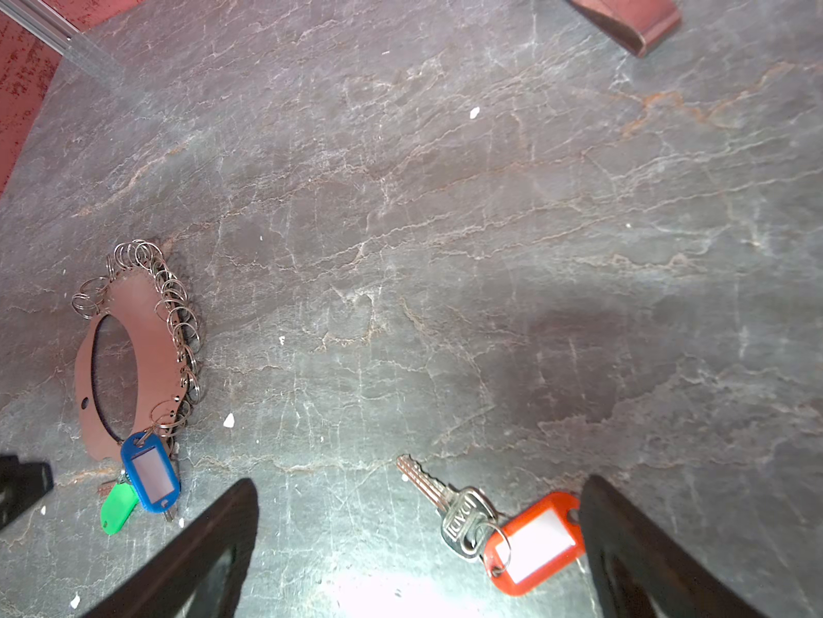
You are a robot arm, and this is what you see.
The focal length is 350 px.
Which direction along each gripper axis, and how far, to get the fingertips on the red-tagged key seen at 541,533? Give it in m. Right 0.054 metres, down 0.059 metres, forward 0.026 metres
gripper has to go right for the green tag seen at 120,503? No
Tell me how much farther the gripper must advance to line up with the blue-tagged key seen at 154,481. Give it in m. Approx. 0.083 metres
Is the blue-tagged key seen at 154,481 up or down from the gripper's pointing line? Down
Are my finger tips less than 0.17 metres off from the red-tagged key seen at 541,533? Yes
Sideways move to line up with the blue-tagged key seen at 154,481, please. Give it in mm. Left 158 millimetres
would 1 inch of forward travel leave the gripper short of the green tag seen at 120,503 Yes
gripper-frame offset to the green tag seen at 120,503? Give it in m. Left 0.196 metres, down 0.132 metres, forward 0.091 metres
